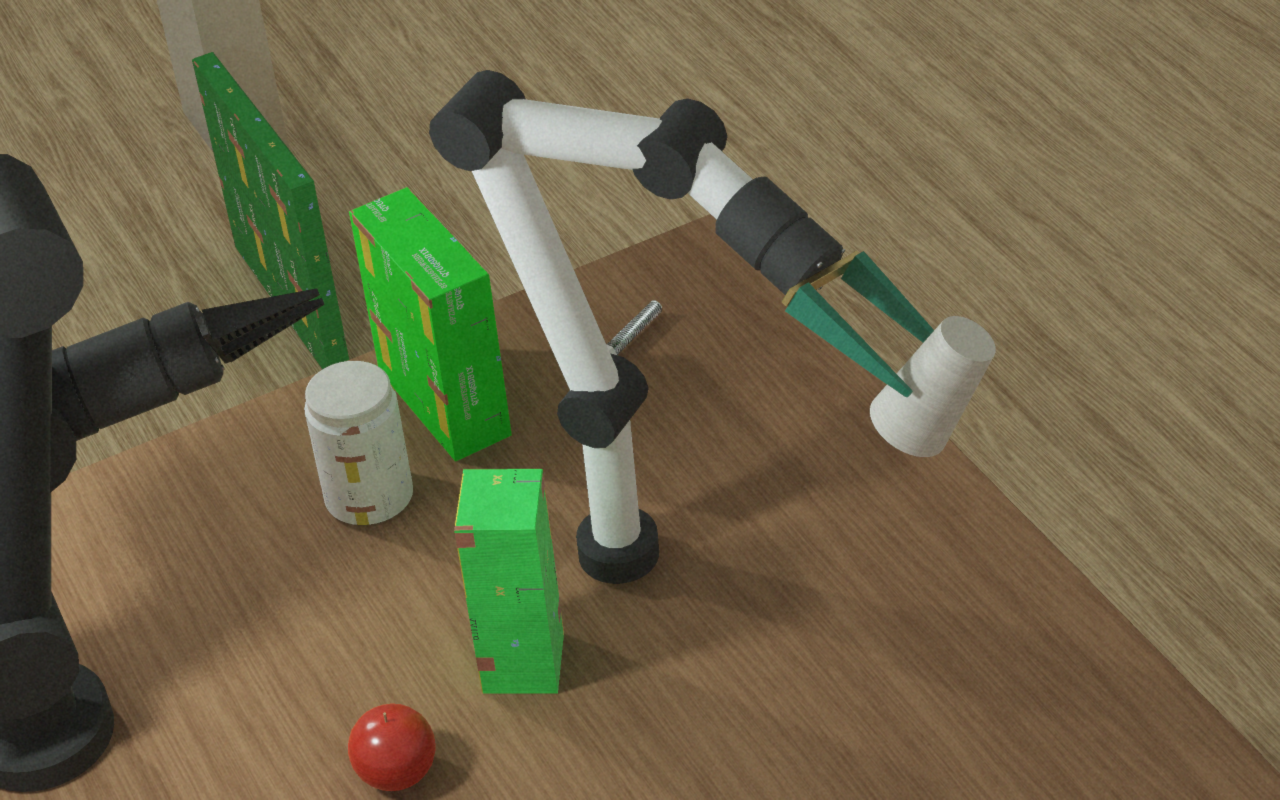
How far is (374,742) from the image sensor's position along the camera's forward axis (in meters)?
2.025

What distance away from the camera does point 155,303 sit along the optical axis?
385.5 cm

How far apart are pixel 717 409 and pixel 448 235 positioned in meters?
0.326

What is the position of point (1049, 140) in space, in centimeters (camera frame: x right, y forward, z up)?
(68.5, 401.4, 43.4)

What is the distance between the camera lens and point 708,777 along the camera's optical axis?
205.5 cm

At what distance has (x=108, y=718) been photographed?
6.953 feet

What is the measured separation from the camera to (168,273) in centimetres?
390.9

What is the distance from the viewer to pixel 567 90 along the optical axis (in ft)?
13.817

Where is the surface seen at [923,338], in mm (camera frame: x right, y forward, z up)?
(229, 1935, 50)

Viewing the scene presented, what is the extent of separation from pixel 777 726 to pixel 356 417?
48.1 centimetres

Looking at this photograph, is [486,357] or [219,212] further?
[219,212]

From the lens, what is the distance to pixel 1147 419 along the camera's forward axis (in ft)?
11.510

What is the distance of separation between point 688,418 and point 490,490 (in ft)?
1.319

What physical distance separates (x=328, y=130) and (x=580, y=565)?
2078 mm

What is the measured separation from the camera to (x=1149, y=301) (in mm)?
3699

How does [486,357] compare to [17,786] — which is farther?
[486,357]
